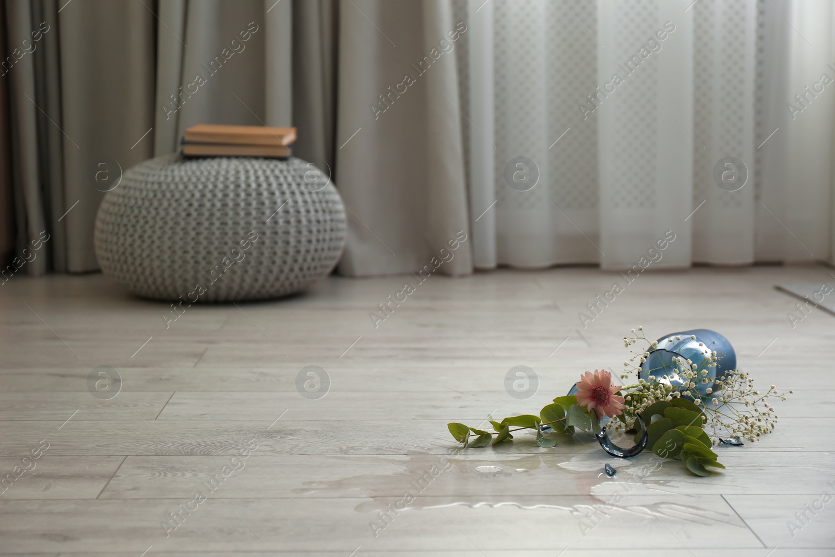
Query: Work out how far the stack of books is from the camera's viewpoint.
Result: Estimated at 2.4 m.
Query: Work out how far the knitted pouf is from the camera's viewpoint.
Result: Estimated at 2.3 m.
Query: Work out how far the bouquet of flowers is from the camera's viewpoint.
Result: Estimated at 1.4 m.
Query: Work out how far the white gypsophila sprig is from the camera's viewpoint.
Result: Estimated at 1.6 m.
